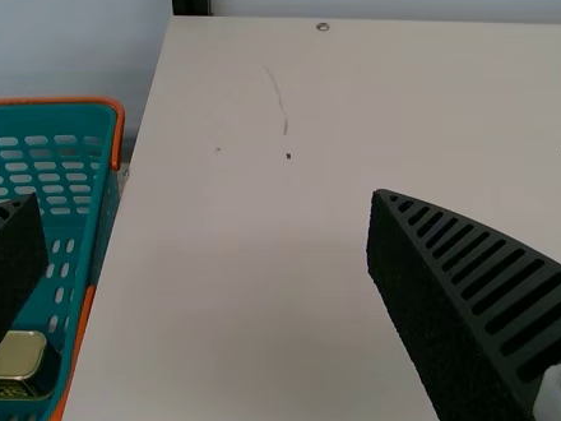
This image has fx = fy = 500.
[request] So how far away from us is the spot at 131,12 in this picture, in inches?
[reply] That's 23.0in.
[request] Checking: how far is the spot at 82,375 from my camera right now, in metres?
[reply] 0.281m from the camera.
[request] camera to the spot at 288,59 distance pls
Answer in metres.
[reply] The camera is 0.496m from the spot at 288,59.
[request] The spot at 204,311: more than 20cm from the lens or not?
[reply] yep
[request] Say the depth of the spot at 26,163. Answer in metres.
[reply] Roughly 0.556m.
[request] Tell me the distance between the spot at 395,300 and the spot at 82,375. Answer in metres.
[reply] Straight line: 0.229m.
